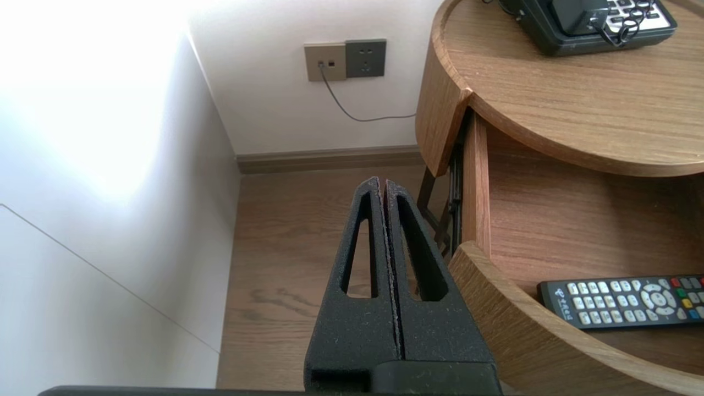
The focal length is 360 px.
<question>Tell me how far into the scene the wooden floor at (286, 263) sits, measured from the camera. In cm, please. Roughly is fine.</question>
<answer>87 centimetres</answer>
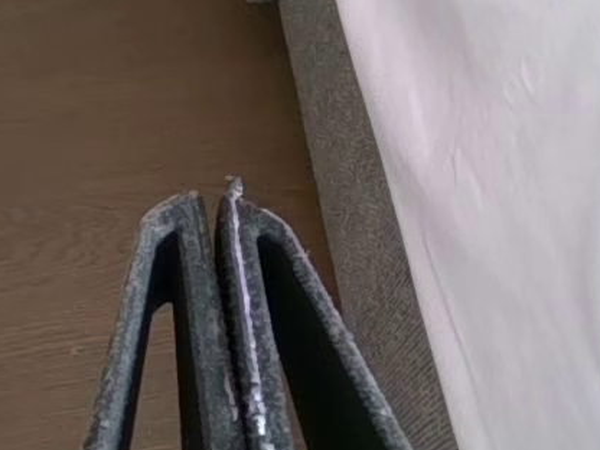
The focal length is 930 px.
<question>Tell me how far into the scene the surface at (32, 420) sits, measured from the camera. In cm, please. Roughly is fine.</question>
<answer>81 centimetres</answer>
